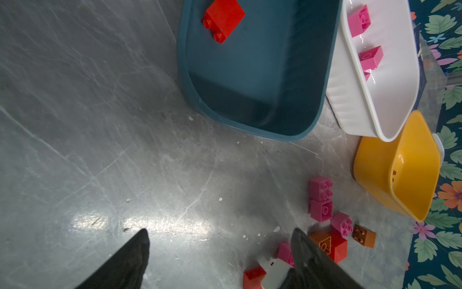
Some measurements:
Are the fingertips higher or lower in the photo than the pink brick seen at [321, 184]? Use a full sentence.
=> In the photo, the fingertips appear lower than the pink brick seen at [321, 184].
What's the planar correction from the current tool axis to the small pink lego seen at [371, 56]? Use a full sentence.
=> The sideways and vertical offset from the gripper's axis to the small pink lego seen at [371, 56] is 0.261 m to the right and 0.091 m up.
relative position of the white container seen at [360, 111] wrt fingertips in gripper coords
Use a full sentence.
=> Seen from the gripper's frame, the fingertips reach the white container seen at [360, 111] by moving 0.211 m to the right, 0.019 m up and 0.182 m forward.
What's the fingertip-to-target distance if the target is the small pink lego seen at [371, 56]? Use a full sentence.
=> The Euclidean distance from the gripper fingertips to the small pink lego seen at [371, 56] is 0.378 m.
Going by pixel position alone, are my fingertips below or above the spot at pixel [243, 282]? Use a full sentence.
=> In the image, the fingertips are above the spot at pixel [243, 282].
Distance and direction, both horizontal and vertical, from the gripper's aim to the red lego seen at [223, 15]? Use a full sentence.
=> Getting the TCP in line with the red lego seen at [223, 15] takes 0.000 m to the left and 0.127 m up.
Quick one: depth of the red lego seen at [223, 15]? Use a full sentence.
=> The range from the camera to the red lego seen at [223, 15] is 0.174 m.
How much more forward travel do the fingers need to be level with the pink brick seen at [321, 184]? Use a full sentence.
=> To be level with the pink brick seen at [321, 184], the gripper must still advance 0.152 m.
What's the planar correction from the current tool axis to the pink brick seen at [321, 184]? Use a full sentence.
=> To center the pink brick seen at [321, 184] on the tool axis, the gripper moves 0.164 m to the right and 0.089 m down.
